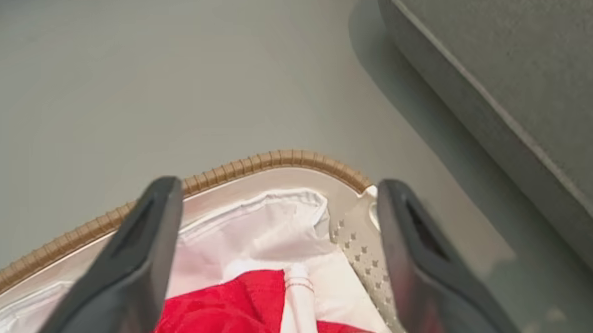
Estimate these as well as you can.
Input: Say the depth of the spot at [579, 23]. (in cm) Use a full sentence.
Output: Seen from the camera, the spot at [579, 23] lies at a depth of 34.9 centimetres.
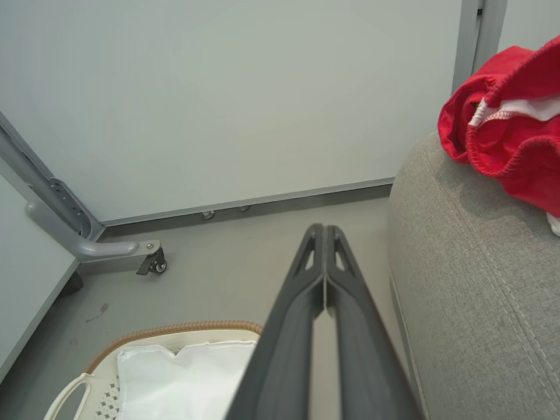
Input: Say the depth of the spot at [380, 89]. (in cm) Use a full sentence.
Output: Seen from the camera, the spot at [380, 89] lies at a depth of 56.3 centimetres.
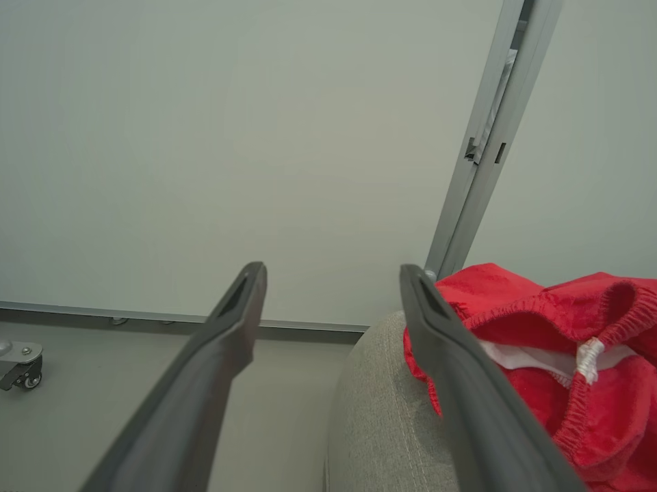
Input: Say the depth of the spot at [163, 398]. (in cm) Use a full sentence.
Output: Seen from the camera, the spot at [163, 398] lies at a depth of 6.2 centimetres.
